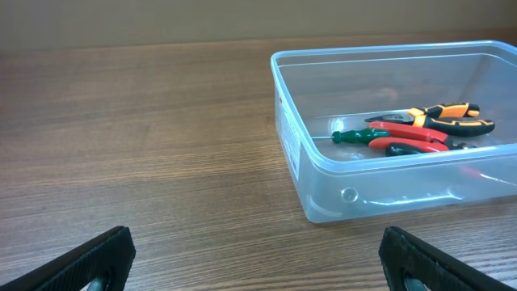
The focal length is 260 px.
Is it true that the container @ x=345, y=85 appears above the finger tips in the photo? Yes.
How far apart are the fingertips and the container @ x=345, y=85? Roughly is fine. It measures 12 inches.
